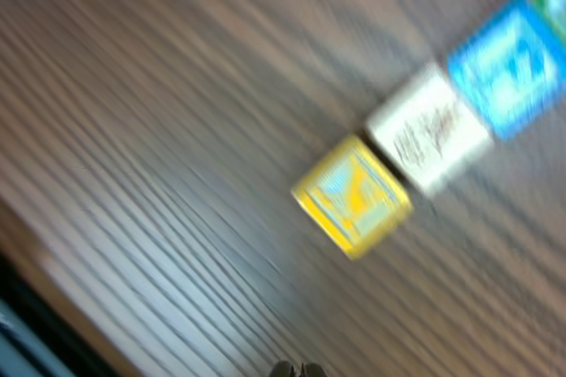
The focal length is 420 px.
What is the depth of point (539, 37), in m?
0.127
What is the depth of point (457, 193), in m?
0.170
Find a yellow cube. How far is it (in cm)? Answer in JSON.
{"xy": [349, 194], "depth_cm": 14.6}
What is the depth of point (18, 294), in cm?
20.1
